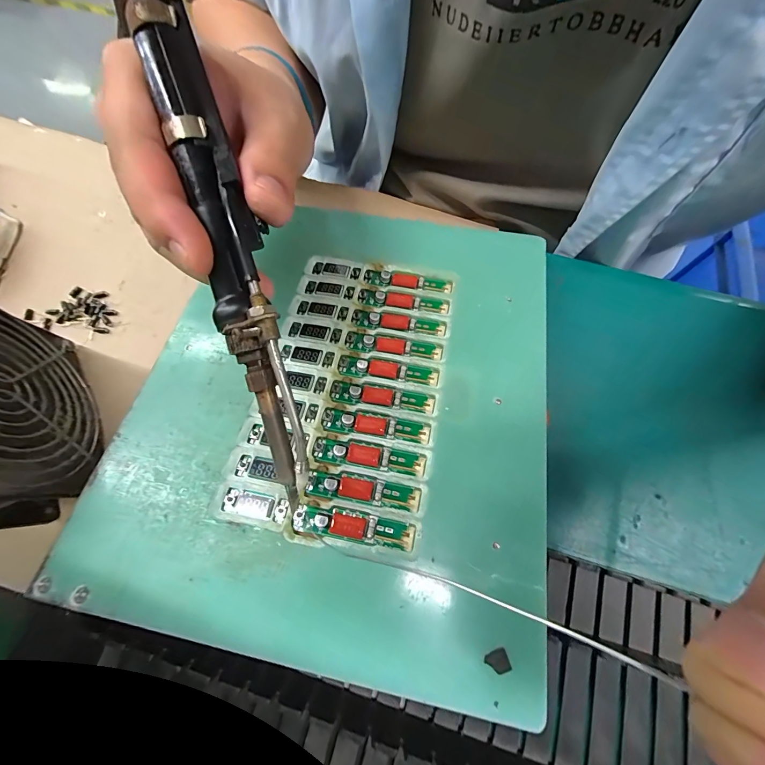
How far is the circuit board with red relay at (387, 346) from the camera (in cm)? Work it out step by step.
Endpoints: (344, 340), (443, 351)
Real size ≈ 5.8 cm
Size in pixels = √((443 - 344)² + (351 - 340)²) = 100 px
Focal length ≈ 350 px
Distance = focal length × real size / size in pixels = 350 × 5.8 / 100 = 20.3 cm
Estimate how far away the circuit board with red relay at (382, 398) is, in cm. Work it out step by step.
Endpoints: (329, 390), (435, 403)
Real size ≈ 5.9 cm
Size in pixels = √((435 - 329)² + (403 - 390)²) = 107 px
Distance = focal length × real size / size in pixels = 350 × 5.9 / 107 = 19.3 cm
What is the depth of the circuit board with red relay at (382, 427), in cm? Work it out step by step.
Endpoints: (321, 418), (430, 434)
Real size ≈ 5.8 cm
Size in pixels = √((430 - 321)² + (434 - 418)²) = 110 px
Distance = focal length × real size / size in pixels = 350 × 5.8 / 110 = 18.5 cm
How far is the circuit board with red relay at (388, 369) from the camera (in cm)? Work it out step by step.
Endpoints: (337, 364), (439, 376)
Real size ≈ 5.8 cm
Size in pixels = √((439 - 337)² + (376 - 364)²) = 103 px
Distance = focal length × real size / size in pixels = 350 × 5.8 / 103 = 19.7 cm
